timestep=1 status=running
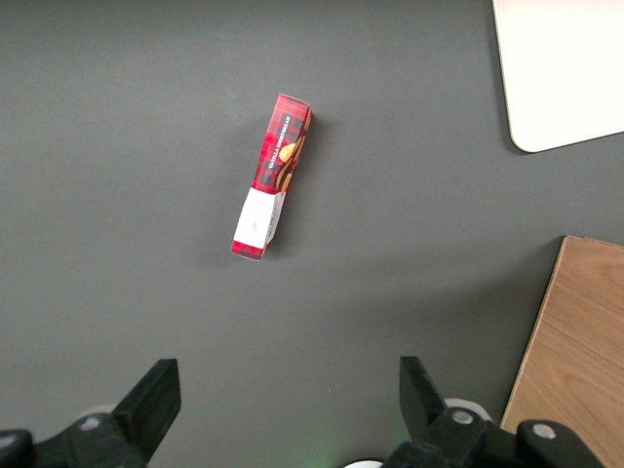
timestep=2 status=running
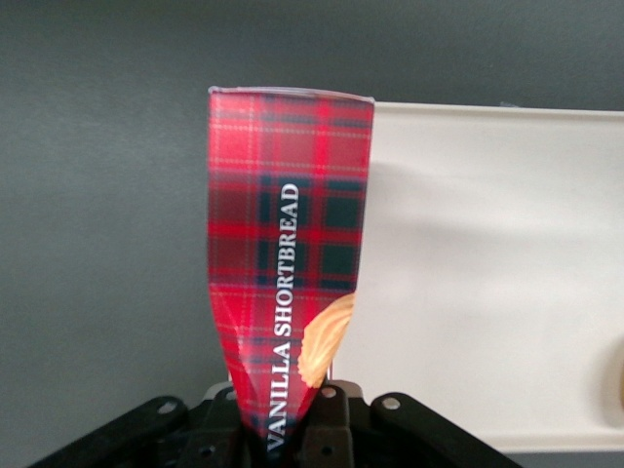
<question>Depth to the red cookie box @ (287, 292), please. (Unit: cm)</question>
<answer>10.4 centimetres.</answer>
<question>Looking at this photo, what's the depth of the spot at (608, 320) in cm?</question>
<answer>30.8 centimetres.</answer>
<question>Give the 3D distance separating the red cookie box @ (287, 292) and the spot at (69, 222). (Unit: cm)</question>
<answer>24.4 centimetres.</answer>
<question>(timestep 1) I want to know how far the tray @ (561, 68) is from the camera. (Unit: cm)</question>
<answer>54.0 centimetres.</answer>
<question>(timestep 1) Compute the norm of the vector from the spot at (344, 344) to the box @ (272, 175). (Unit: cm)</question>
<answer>31.7 centimetres.</answer>
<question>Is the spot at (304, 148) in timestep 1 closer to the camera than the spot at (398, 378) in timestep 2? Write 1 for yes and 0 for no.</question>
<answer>0</answer>
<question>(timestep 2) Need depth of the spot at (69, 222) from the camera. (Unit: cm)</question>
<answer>27.5 centimetres.</answer>
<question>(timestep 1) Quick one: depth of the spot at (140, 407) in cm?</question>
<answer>11.5 centimetres.</answer>
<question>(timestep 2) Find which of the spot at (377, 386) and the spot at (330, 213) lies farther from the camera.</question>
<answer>The spot at (377, 386).</answer>
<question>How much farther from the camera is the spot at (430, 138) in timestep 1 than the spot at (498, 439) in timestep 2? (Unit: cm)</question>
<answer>25.0 centimetres.</answer>
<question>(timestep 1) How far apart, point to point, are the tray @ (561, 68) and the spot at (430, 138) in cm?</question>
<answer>20.5 centimetres.</answer>
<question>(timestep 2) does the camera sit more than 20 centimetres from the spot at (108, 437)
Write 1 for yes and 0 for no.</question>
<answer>0</answer>
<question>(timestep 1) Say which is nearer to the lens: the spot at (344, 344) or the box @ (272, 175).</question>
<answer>The box @ (272, 175).</answer>
